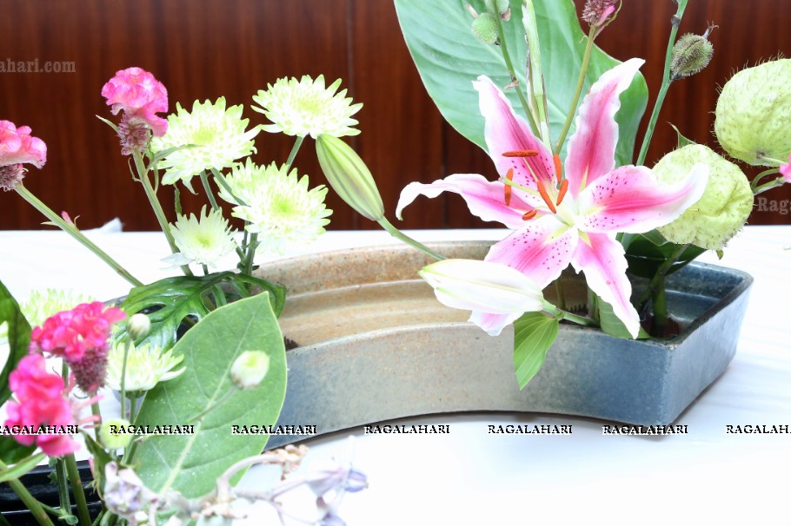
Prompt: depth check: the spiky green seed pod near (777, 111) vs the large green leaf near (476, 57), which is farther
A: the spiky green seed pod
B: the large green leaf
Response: B

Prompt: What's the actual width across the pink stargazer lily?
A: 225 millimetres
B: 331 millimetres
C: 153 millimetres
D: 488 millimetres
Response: C

